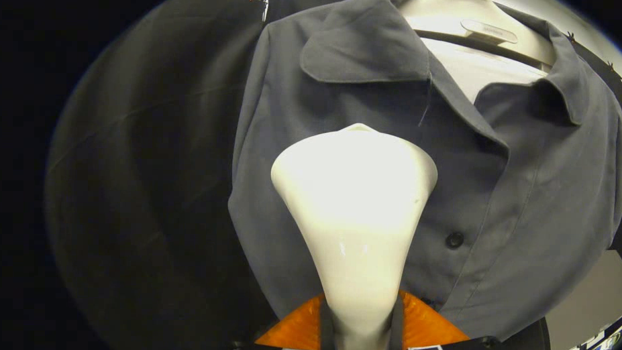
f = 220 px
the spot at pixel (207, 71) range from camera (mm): 628
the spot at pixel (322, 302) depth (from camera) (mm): 114
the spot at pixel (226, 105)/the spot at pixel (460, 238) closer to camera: spot at pixel (460, 238)
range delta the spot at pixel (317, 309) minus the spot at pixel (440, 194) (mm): -38
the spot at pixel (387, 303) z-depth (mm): 96
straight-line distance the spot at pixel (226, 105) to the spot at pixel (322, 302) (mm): 762
